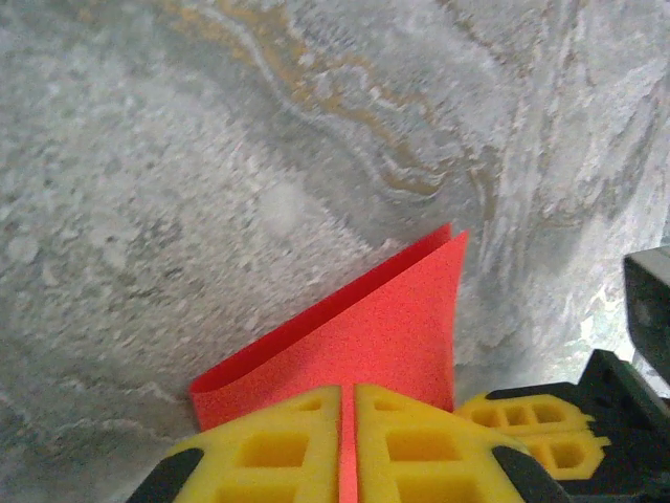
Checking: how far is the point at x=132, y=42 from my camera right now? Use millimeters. Its depth is about 65 mm.
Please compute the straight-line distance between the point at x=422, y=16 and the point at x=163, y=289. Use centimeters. I'd say 9.5 cm.
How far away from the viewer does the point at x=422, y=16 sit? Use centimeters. About 10.9 cm from the camera.
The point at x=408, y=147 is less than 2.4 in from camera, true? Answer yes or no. No
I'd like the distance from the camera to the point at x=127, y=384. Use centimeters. I'd say 7.8 cm.
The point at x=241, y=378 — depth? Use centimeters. The camera is 9.4 cm from the point at x=241, y=378.
